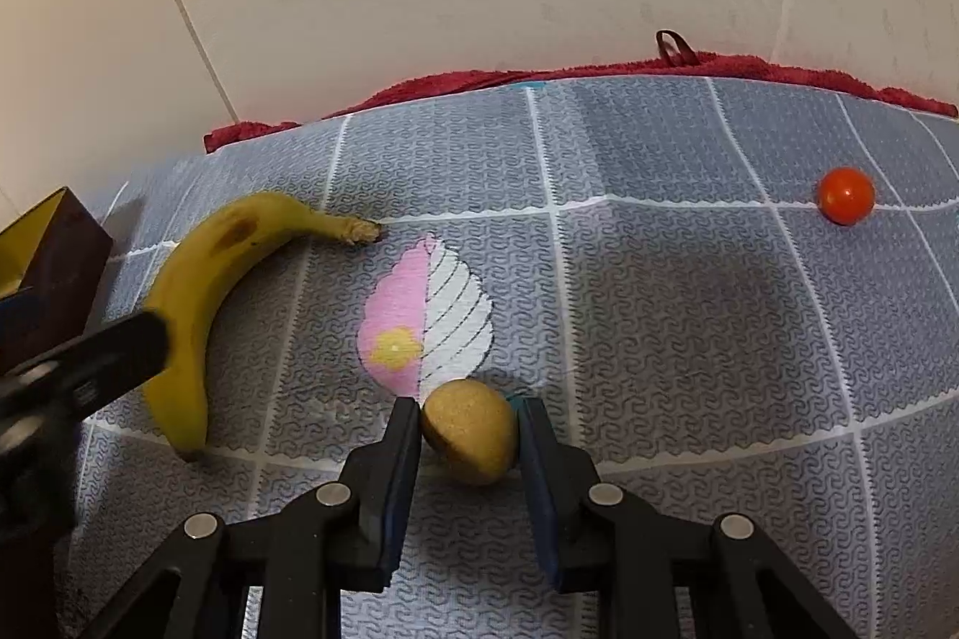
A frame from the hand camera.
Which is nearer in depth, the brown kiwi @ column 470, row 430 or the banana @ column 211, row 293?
The brown kiwi.
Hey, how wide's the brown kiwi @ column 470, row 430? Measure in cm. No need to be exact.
About 2 cm.
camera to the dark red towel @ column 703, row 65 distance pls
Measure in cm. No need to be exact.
About 22 cm.
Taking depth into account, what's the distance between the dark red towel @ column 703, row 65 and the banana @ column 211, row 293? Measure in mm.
About 291 mm.
